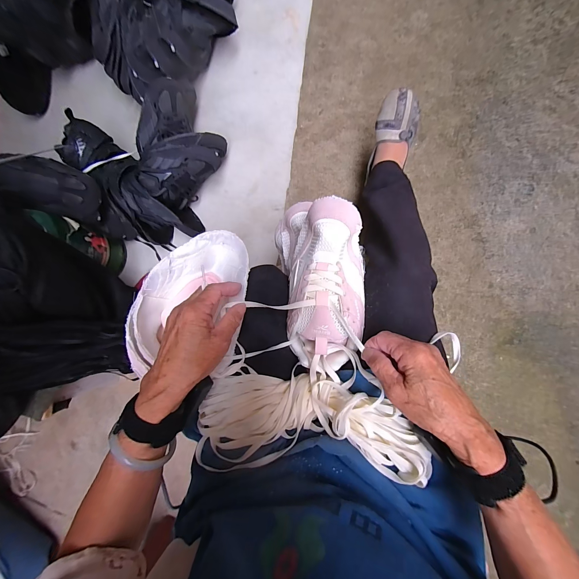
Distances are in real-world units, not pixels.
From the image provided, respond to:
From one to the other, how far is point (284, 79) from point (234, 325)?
756mm

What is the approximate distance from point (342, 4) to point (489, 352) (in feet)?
3.214

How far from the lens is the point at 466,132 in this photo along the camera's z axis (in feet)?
2.188

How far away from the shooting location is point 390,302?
334mm

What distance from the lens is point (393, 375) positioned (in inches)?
10.54

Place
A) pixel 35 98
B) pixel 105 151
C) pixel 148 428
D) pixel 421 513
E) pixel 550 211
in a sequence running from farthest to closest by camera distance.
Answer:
pixel 35 98, pixel 105 151, pixel 550 211, pixel 421 513, pixel 148 428

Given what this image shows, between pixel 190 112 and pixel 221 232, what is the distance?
20.82 inches

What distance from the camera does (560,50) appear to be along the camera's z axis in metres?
0.631

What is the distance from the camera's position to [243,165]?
75.7 cm

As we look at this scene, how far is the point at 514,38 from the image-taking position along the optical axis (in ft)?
2.139

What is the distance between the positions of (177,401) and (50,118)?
1108 mm

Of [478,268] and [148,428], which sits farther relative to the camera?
[478,268]

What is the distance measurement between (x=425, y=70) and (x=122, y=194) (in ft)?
2.723

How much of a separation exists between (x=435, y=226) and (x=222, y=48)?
30.38 inches

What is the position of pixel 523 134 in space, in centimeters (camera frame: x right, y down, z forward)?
(56.2, -37.2, 64.3)

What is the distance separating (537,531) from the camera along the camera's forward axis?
0.685 feet

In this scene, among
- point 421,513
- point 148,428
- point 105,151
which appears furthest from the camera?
point 105,151

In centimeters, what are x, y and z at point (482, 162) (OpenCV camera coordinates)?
(47.5, -31.2, 65.9)

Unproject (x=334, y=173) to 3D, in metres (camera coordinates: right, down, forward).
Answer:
(0.120, -0.309, 0.714)

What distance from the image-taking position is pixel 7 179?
22.39 inches

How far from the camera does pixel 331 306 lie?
0.330m

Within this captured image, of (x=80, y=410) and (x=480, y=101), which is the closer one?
(x=480, y=101)
